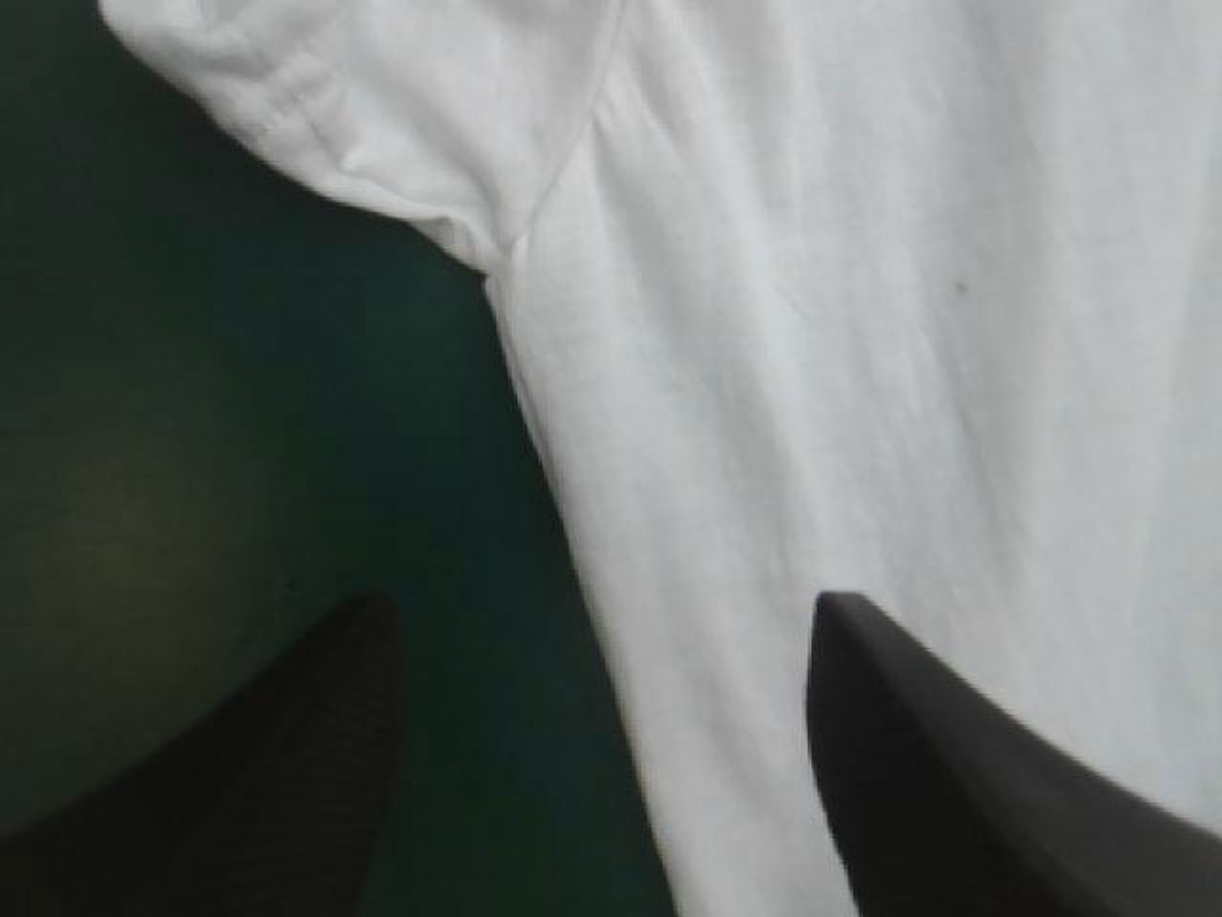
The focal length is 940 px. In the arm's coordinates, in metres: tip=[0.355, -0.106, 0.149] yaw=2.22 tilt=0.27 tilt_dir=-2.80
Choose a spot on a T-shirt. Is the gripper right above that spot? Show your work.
T-shirt: pixel (860, 344)
Where the gripper would land: (581, 535)
Offset right in the image ≈ 0.057 m
Offset up in the image ≈ 0.036 m
Image right, in the arm's axes = (cos(yaw), sin(yaw)) = (cos(2.22), sin(2.22)) = (-0.605, 0.797)
Image up, in the arm's axes = (-sin(yaw), cos(yaw)) = (-0.797, -0.605)
Move = offset right · image right + offset up · image up = 0.057 · (-0.605, 0.797) + 0.036 · (-0.797, -0.605) = (-0.063, 0.024) m
Goal = tip + move = (0.355, -0.106) + (-0.063, 0.024) = (0.292, -0.082) m
Distance to move = √((-0.063)² + 0.024²) = 0.067 m
Lined up (within 0.02 m)? 0.067 ≥ 0.02, so no
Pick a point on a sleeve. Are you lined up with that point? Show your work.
Sleeve: pixel (365, 115)
Where the gripper would land: (581, 535)
Offset right in the image ≈ -0.037 m
Offset up in the image ≈ 0.081 m
Image right, in the arm's axes = (cos(yaw), sin(yaw)) = (cos(2.22), sin(2.22)) = (-0.605, 0.797)
Image up, in the arm's axes = (-sin(yaw), cos(yaw)) = (-0.797, -0.605)
Move = offset right · image right + offset up · image up = -0.037 · (-0.605, 0.797) + 0.081 · (-0.797, -0.605) = (-0.042, -0.078) m
Goal = tip + move = (0.355, -0.106) + (-0.042, -0.078) = (0.313, -0.184) m
Distance to move = √((-0.042)² + (-0.078)²) = 0.089 m
Lined up (within 0.02 m)? 0.089 ≥ 0.02, so no
